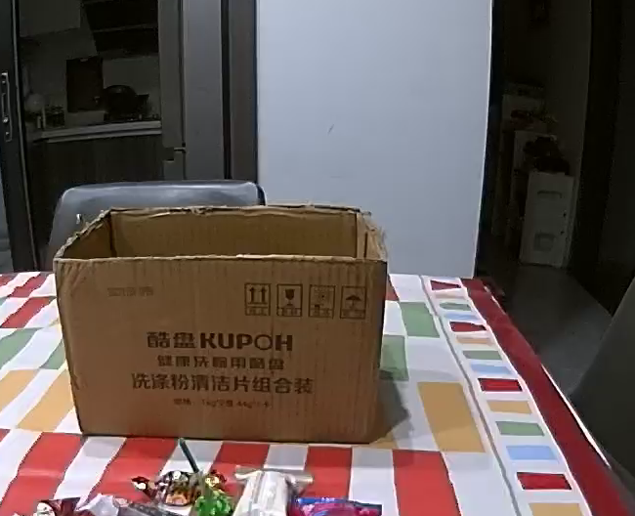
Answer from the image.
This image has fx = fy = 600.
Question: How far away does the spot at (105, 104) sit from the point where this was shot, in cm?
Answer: Roughly 370.9 cm from the viewpoint.

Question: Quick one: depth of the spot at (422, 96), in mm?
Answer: Depth: 1523 mm.

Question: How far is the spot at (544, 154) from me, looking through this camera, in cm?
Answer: It's 358.8 cm away.

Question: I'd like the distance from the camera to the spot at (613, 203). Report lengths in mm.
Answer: It's roughly 3078 mm from the lens.

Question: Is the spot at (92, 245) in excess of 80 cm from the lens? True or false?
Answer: False.

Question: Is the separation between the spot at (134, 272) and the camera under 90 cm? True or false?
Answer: True.

